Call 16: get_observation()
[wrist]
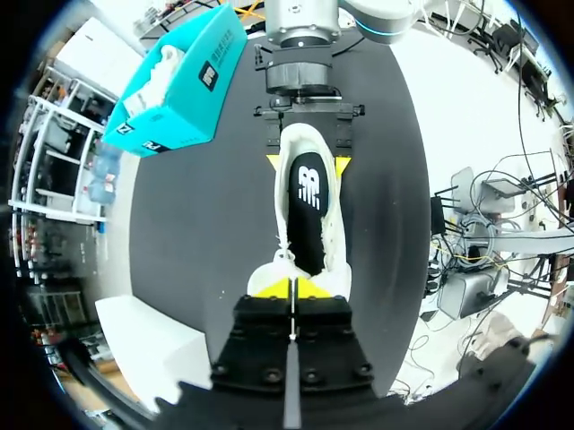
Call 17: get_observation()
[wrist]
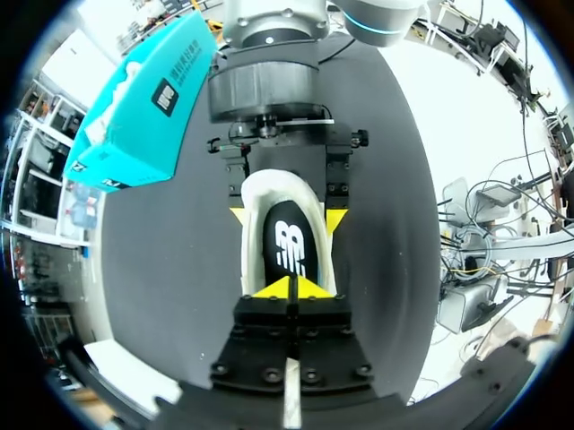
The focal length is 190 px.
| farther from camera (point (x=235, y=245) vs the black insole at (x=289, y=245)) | Point (x=235, y=245) |
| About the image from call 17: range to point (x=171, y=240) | 25 cm |
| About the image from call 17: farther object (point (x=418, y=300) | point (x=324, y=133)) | Point (x=418, y=300) |
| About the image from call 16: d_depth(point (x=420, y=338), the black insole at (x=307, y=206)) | 54 cm |
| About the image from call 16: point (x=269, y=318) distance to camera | 7 cm |
